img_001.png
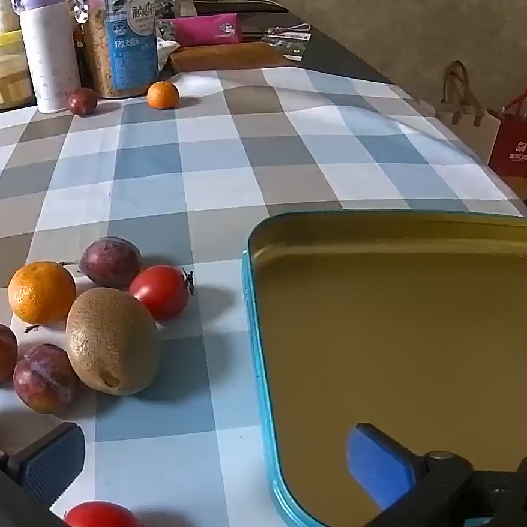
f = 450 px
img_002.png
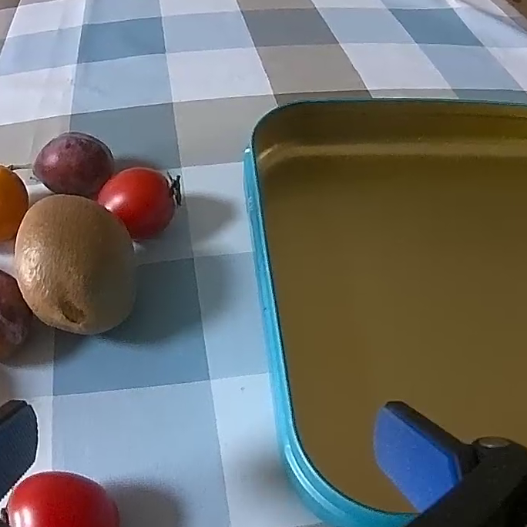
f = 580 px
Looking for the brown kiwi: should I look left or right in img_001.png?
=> Left.
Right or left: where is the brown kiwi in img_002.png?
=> Left.
